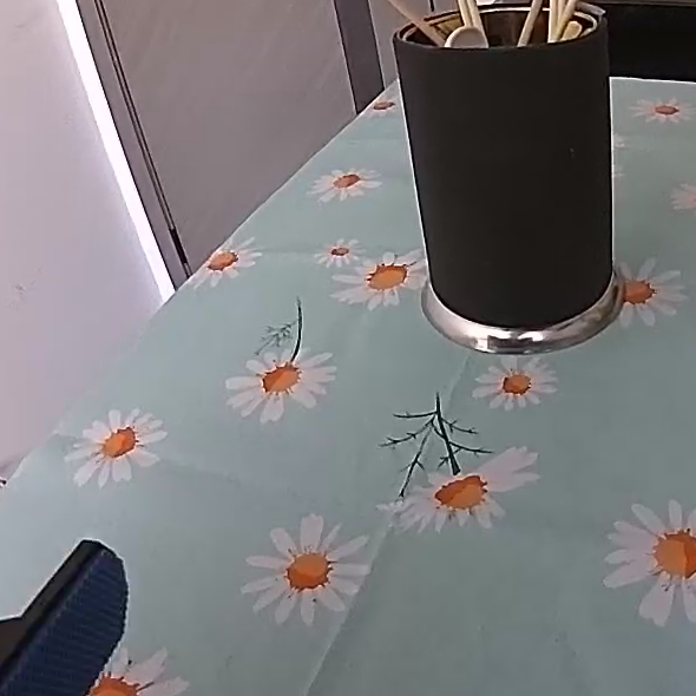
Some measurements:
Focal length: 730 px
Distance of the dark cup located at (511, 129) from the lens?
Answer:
~32.1 cm
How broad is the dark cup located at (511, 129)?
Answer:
~10.1 cm
